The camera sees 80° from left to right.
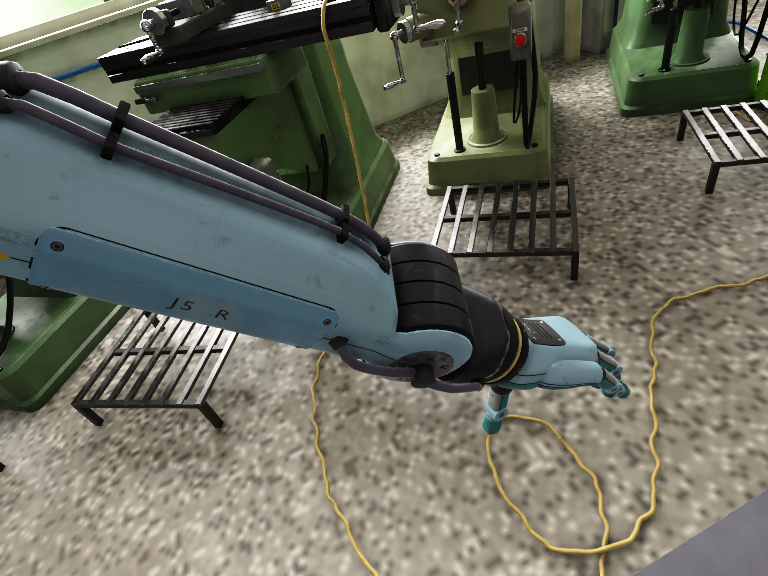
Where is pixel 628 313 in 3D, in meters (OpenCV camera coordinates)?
(0.786, 0.082, 1.463)

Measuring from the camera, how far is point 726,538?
97.1 centimetres

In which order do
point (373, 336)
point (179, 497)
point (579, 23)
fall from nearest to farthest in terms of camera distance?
point (373, 336) → point (179, 497) → point (579, 23)

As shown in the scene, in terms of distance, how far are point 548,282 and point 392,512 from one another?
953 mm

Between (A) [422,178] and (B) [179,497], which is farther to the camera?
(A) [422,178]

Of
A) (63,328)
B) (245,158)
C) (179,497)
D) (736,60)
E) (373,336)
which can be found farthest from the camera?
(736,60)

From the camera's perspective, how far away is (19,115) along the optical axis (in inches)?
6.37

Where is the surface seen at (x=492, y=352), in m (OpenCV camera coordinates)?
(0.074, 0.044, 0.310)

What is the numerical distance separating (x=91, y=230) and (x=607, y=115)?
9.112 ft

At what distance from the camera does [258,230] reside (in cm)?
20.6

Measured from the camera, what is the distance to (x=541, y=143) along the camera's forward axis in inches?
79.47

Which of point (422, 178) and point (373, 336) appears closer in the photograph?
point (373, 336)

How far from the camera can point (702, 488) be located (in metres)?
1.05

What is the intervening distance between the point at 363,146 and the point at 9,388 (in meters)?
1.77

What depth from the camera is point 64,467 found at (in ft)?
5.04

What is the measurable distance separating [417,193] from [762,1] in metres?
2.94

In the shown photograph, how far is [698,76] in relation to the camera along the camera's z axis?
2.19 metres

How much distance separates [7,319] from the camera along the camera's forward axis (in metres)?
1.74

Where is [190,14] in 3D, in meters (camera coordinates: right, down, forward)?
(-0.599, -0.847, 1.409)

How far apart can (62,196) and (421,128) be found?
2.91 metres

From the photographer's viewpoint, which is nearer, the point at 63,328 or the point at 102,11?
the point at 63,328

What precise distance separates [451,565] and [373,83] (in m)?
2.70

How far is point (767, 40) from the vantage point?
262.6cm
